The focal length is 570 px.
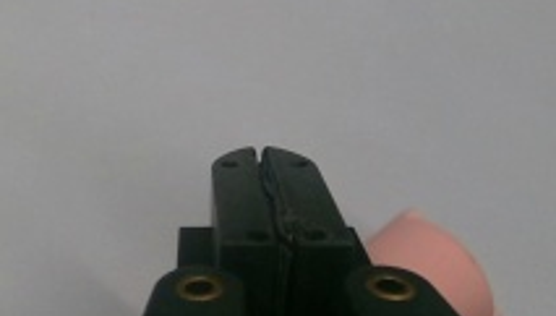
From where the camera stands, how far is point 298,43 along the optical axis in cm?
19.9

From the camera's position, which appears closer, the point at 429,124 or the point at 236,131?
the point at 236,131

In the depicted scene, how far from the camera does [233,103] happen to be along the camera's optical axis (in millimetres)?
176

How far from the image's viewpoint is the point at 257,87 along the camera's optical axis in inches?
7.18

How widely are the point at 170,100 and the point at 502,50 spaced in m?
0.13

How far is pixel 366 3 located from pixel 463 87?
0.05 m

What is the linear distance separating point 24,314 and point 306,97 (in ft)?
0.35

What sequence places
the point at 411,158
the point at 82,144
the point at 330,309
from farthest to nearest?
the point at 411,158, the point at 82,144, the point at 330,309

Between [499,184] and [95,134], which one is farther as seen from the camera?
[499,184]

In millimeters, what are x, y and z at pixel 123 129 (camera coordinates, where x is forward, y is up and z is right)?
(159, 8, -44)

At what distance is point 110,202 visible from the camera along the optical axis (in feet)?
0.48

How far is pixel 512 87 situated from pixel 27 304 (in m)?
0.18

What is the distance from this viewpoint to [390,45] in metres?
0.21

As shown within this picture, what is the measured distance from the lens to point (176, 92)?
0.565 ft

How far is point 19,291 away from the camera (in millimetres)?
127

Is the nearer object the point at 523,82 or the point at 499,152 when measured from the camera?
the point at 499,152

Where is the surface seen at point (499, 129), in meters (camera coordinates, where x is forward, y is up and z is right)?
(0.203, 0.010, 0.074)

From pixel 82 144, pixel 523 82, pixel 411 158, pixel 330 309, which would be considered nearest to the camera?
pixel 330 309

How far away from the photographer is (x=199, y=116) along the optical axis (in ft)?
0.56

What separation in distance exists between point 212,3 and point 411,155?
0.279 ft

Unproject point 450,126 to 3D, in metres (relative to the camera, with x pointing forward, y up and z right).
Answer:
(0.197, 0.010, 0.056)

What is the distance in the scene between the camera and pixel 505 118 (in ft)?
0.68

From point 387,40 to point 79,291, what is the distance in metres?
0.14
